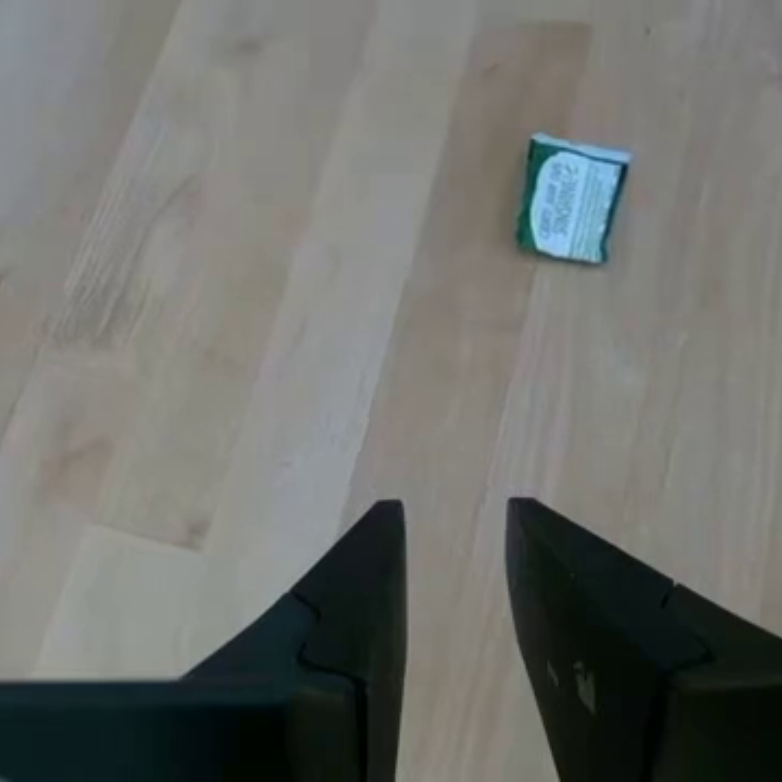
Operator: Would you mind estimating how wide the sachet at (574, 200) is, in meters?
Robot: 0.035 m
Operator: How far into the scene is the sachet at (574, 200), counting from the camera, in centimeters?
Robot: 27.0 cm
